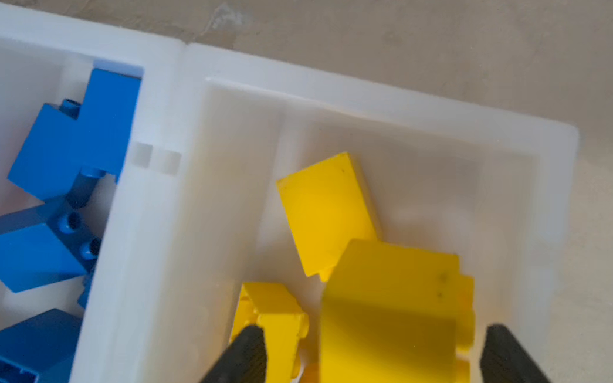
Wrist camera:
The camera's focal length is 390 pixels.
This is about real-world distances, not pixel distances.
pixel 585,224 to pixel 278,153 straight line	15.0 cm
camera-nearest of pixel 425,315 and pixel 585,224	pixel 425,315
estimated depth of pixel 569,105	16.8 cm
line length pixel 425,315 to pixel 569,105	13.1 cm
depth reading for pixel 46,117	21.2 cm
